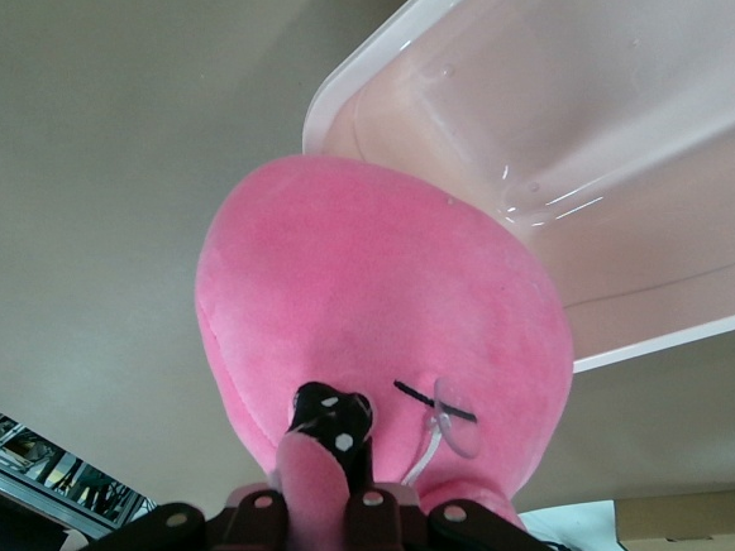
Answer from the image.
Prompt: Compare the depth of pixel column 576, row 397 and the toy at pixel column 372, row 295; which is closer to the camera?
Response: The toy at pixel column 372, row 295 is nearer.

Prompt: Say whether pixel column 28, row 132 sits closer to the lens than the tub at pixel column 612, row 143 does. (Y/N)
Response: N

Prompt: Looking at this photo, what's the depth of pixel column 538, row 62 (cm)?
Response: About 32.4 centimeters from the camera.

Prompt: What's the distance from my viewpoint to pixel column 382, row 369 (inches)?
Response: 7.2 inches, roughly.

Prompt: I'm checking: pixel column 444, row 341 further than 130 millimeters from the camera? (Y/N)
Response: Y

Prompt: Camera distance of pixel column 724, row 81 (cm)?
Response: It's 31.2 centimeters away.

